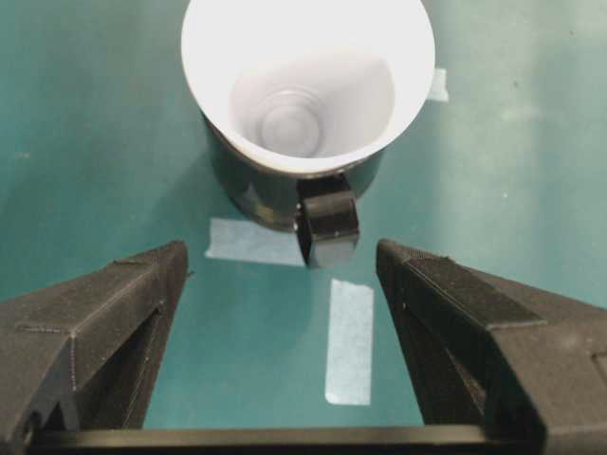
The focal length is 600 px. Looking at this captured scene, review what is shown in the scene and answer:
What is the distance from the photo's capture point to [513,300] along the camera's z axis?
97mm

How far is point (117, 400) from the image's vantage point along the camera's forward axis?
120 mm

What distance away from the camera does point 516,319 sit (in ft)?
0.29

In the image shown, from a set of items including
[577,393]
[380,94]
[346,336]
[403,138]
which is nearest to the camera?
[577,393]

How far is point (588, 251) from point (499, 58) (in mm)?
103

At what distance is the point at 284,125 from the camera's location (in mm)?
264

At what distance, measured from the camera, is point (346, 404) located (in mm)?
238

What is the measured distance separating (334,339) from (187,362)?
2.36 inches

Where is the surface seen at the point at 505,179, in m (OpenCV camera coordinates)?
(0.097, -0.020, 0.273)

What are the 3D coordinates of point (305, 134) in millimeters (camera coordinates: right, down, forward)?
(6, -39, 263)

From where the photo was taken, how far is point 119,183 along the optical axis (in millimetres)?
267

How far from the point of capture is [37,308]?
9.4 centimetres

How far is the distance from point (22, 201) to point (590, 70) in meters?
0.28

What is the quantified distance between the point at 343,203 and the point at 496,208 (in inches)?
3.98

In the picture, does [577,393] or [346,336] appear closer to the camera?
[577,393]

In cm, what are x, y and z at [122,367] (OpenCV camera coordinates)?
(-3.5, 3.0, 12.4)

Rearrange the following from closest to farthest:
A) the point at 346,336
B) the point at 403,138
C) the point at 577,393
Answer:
1. the point at 577,393
2. the point at 346,336
3. the point at 403,138

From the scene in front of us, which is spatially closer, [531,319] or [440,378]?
[531,319]

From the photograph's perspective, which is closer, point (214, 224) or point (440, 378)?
point (440, 378)

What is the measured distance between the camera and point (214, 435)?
7.5cm

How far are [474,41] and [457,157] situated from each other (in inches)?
2.60

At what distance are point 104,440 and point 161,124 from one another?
0.722 feet

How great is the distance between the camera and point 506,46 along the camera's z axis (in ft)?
0.98
